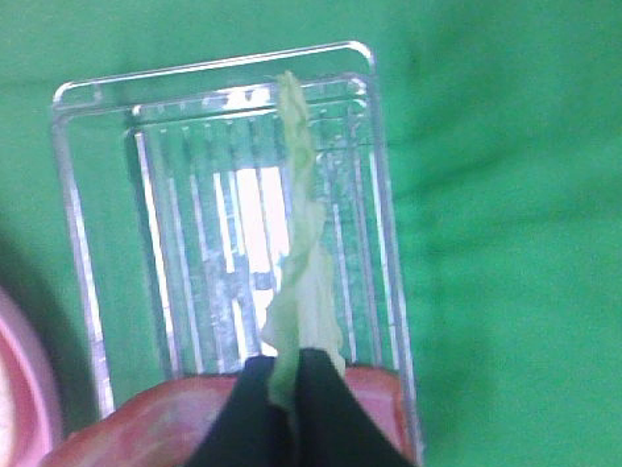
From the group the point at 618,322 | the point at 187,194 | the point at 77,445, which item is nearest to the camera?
the point at 77,445

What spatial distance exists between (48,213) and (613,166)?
256 millimetres

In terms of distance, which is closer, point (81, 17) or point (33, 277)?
point (81, 17)

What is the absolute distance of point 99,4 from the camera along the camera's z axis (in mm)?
299

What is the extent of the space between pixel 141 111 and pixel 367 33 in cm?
10.9

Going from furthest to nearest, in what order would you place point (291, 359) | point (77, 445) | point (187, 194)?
point (187, 194)
point (77, 445)
point (291, 359)

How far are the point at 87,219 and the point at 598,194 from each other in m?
0.229

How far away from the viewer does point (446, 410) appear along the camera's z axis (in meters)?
0.303

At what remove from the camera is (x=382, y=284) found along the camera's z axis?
29.7cm

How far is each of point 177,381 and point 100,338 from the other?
0.150 feet

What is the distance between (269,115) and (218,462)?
228 millimetres

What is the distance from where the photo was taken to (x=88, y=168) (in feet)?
1.022

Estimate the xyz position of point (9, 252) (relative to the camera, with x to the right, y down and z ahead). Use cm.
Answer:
(-15.2, 1.0, 32.7)

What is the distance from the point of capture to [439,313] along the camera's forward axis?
0.972 feet

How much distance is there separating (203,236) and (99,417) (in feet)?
0.368

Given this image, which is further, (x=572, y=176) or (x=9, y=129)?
(x=9, y=129)

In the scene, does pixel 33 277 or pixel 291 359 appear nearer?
pixel 291 359

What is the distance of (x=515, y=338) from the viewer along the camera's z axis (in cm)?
29.2

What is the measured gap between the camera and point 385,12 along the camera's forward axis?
0.279 metres

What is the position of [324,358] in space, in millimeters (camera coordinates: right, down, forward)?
(2, 22, 114)

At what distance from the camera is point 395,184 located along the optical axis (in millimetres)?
290

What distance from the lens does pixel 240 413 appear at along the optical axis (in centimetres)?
9.4

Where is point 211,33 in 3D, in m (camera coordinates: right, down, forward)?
(-0.044, -0.089, 0.292)
